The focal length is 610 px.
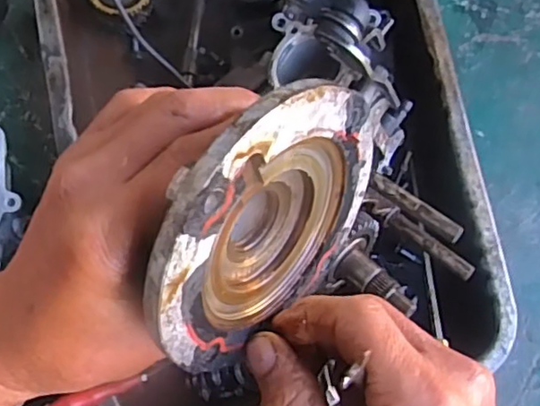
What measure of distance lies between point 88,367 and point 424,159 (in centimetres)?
55.9

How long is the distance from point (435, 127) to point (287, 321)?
19.65 inches

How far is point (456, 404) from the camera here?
202mm

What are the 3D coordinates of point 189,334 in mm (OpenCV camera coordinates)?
(-27, 45, 203)

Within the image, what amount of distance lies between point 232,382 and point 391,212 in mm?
267

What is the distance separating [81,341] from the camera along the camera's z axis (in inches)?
8.35

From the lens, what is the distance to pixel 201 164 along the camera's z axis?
0.579ft

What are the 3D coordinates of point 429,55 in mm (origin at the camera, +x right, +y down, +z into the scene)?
(178, -165, 692)

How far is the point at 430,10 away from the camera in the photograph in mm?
695

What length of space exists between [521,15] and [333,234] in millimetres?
678

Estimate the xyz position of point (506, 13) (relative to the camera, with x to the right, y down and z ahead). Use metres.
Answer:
(0.308, -0.245, 0.808)

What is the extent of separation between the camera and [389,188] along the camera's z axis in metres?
0.543

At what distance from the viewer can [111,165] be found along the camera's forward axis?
0.198 metres

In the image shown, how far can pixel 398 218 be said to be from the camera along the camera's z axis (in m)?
0.617

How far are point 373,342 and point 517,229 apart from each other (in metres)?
0.610

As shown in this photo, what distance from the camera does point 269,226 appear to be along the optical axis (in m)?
0.241

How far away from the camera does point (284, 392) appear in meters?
0.223
